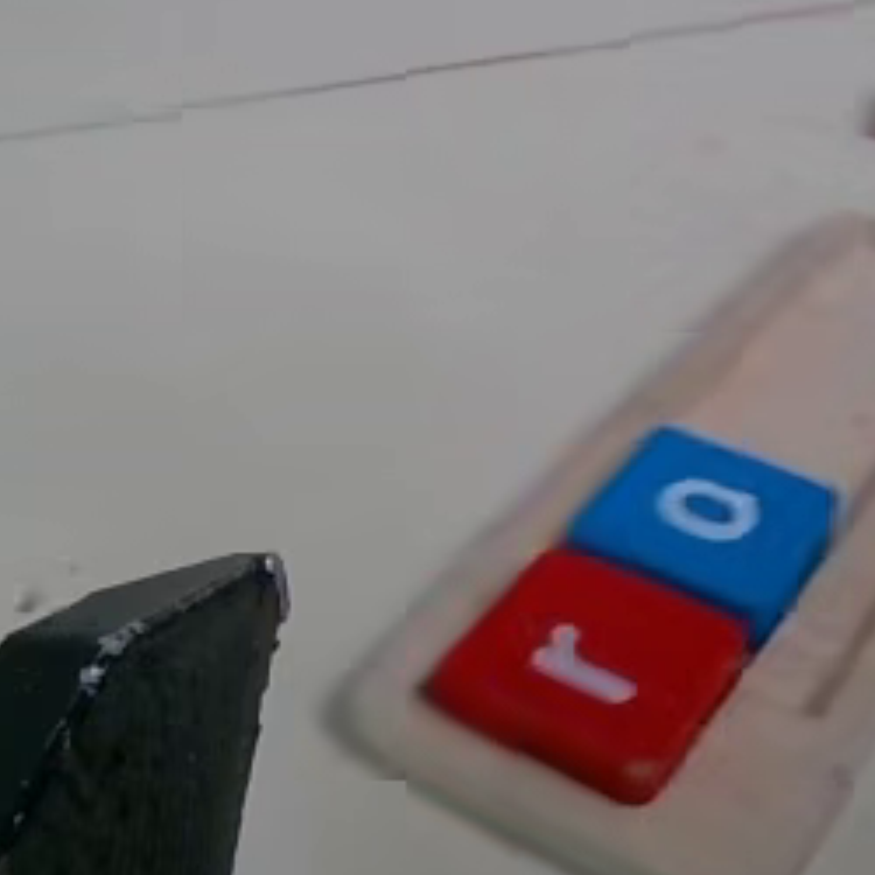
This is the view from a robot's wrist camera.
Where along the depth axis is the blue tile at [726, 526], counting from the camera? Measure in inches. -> about 7.9 inches
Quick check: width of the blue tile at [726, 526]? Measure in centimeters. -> about 3.2 centimeters
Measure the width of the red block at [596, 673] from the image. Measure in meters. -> about 0.031 meters
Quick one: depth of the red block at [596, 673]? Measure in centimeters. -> about 17.5 centimeters
